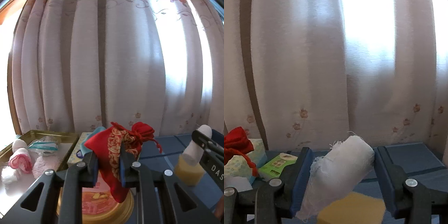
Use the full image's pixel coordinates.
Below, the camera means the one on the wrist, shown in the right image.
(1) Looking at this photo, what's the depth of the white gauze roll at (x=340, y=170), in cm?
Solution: about 9.5 centimeters
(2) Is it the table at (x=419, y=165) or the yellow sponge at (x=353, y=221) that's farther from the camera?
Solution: the table
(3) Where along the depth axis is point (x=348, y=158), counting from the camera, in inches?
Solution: about 3.9 inches
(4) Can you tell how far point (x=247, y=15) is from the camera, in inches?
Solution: about 10.1 inches
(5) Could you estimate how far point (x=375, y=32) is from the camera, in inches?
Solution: about 10.7 inches
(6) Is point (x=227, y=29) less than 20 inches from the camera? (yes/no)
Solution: yes
